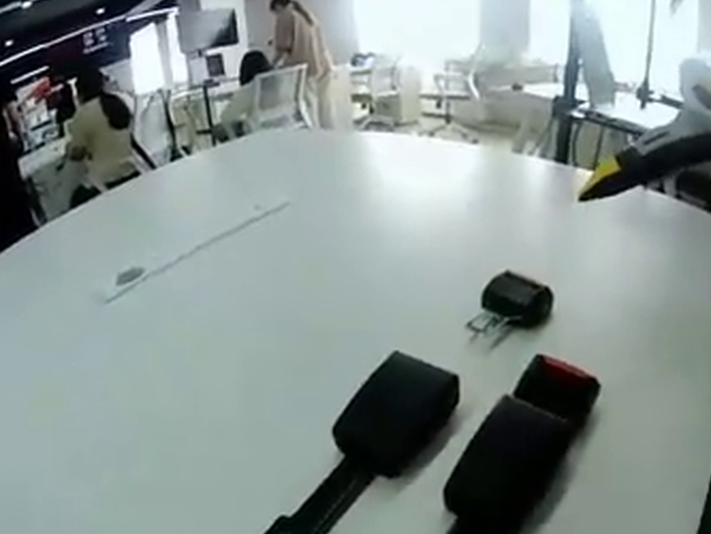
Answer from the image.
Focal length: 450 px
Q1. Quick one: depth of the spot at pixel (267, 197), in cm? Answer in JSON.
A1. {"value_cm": 63.1}

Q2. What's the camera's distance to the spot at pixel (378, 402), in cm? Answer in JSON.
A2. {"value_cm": 24.4}

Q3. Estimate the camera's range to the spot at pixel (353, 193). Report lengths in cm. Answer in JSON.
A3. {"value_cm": 61.2}

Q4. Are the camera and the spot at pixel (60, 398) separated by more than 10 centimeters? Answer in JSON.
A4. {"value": true}

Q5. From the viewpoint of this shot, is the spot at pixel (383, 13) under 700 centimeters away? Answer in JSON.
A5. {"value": true}

